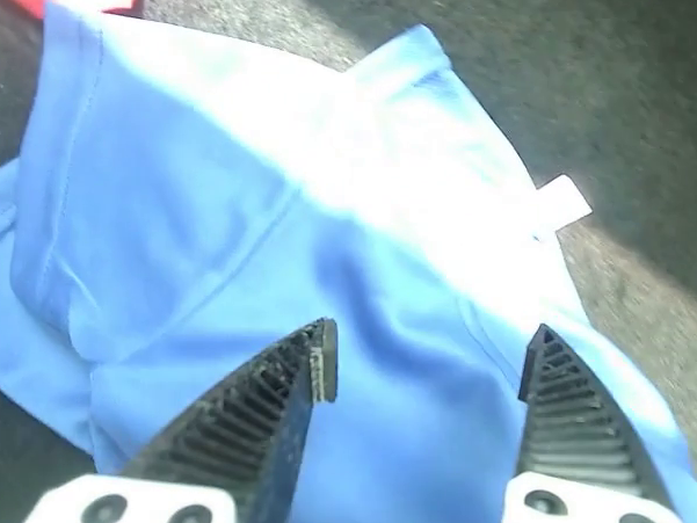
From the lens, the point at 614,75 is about 8.1 inches away.
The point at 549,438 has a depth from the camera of 3.7 inches.
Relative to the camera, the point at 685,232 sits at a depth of 8.2 inches.
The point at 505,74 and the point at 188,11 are 5.0 inches apart.
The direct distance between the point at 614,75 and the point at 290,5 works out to 5.1 inches.
